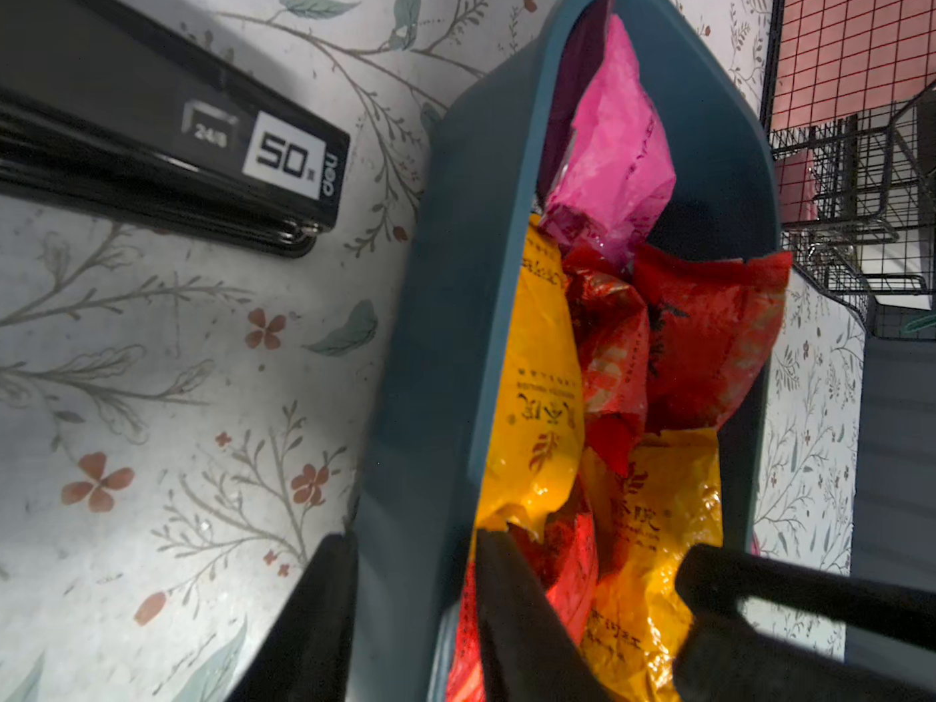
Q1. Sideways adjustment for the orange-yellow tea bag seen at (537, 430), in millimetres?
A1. right 37 mm

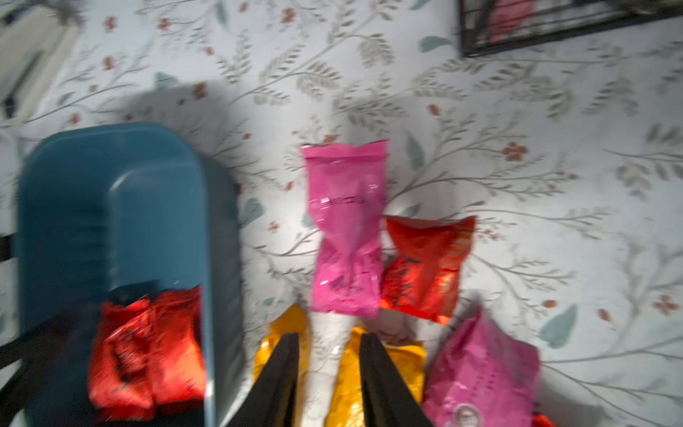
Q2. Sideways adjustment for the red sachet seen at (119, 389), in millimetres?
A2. left 183 mm

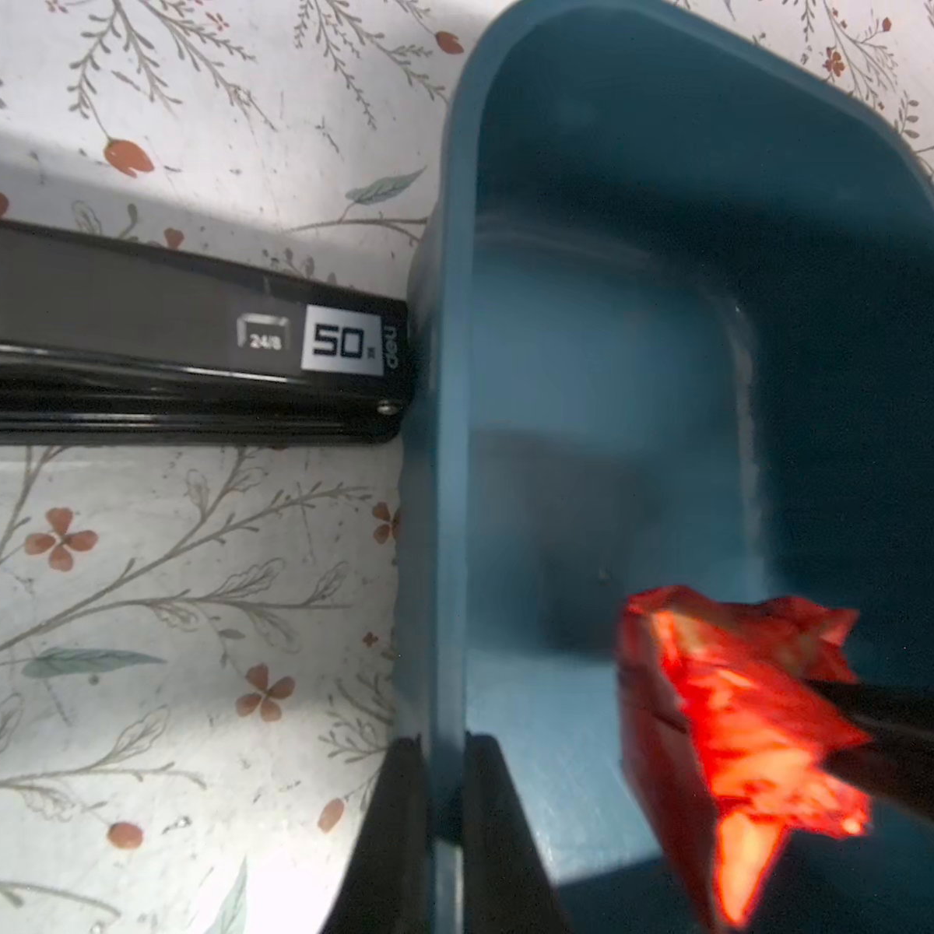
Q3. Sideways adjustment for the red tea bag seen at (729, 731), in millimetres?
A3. right 53 mm

